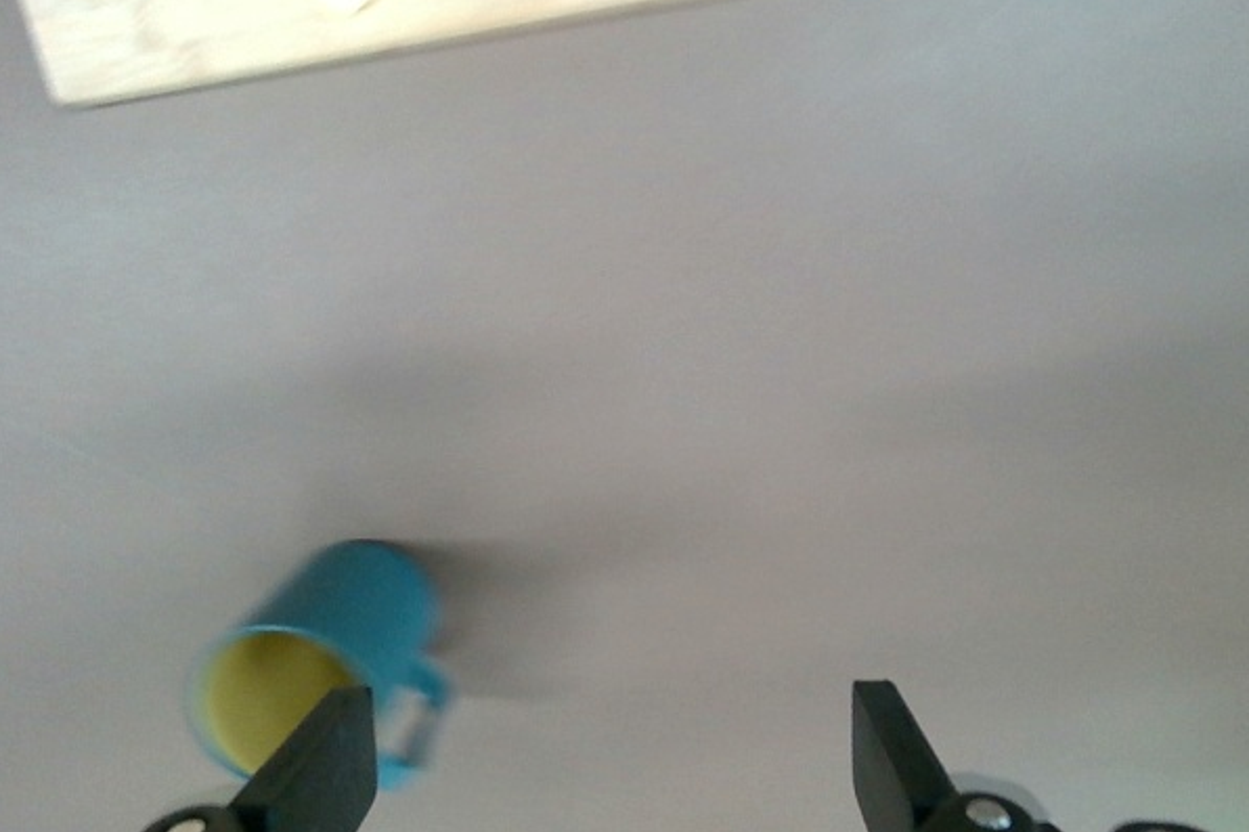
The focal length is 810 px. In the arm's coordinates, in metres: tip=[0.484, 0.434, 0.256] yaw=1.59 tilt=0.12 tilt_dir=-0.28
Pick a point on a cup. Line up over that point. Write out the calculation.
Cup: pixel (353, 621)
Where the gripper would land: (659, 401)
Gap right in the image ≈ -0.137 m
Gap up in the image ≈ -0.084 m
Image right, in the arm's axes = (cos(yaw), sin(yaw)) = (cos(1.59), sin(1.59)) = (-0.019, 1.000)
Image up, in the arm's axes = (-sin(yaw), cos(yaw)) = (-1.000, -0.019)
Move = gap right · image right + gap up · image up = -0.137 · (-0.019, 1.000) + (-0.084) · (-1.000, -0.019) = (0.087, -0.135) m
Target = tip + move = (0.484, 0.434) + (0.087, -0.135) = (0.571, 0.299) m
Length of the move = √(0.087² + (-0.135)²) = 0.161 m
Lined up to begin with (within 0.02 m)? 0.161 ≥ 0.02, so no
